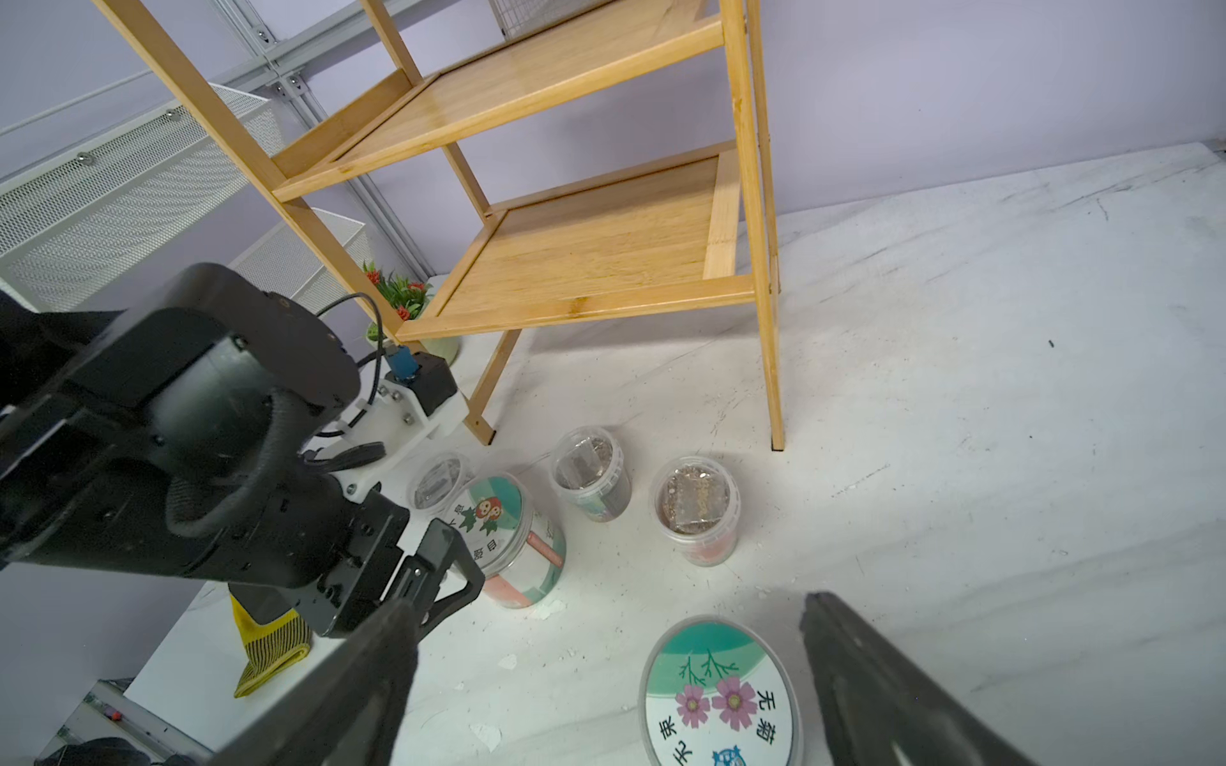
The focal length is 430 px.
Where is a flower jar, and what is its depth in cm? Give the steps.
Position in the image: (720, 696)
Edges: (640, 690), (793, 690)
Apparent size = 793 − 640 = 153 px
Real size ≈ 8.1 cm
Distance from the camera = focal length × real size / apparent size = 430 × 8.1 / 153 = 22.8 cm
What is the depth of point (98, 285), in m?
0.43
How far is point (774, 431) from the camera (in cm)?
38.2
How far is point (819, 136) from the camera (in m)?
0.58
